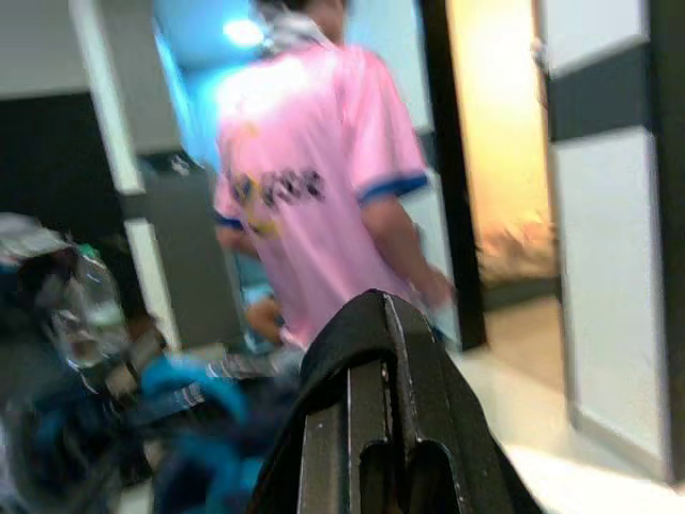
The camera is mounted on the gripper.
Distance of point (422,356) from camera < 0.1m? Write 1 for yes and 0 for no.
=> 1
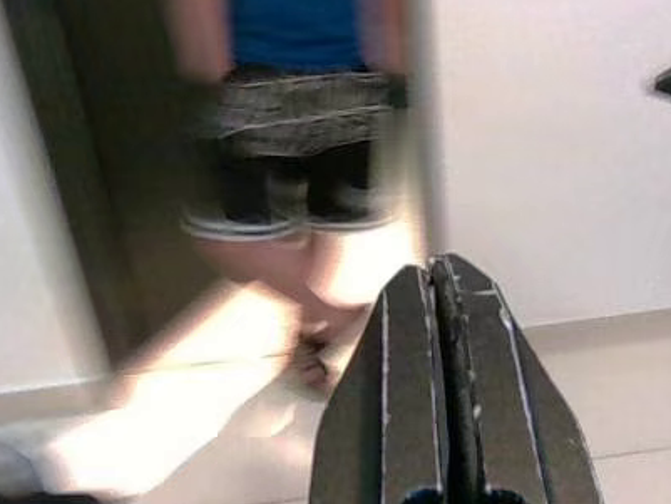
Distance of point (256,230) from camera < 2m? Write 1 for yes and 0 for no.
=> 1
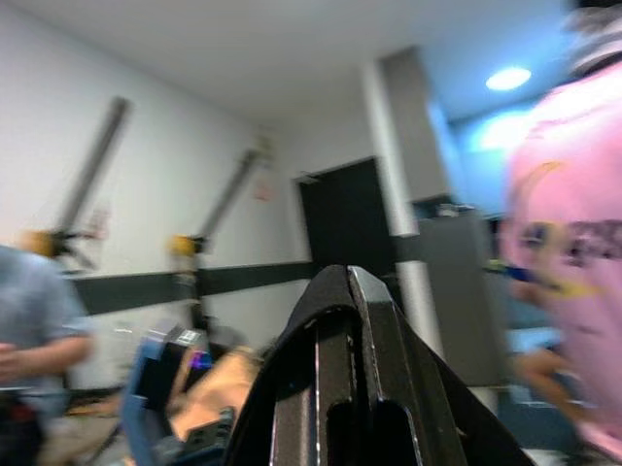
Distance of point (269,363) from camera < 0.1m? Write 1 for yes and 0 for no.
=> 1
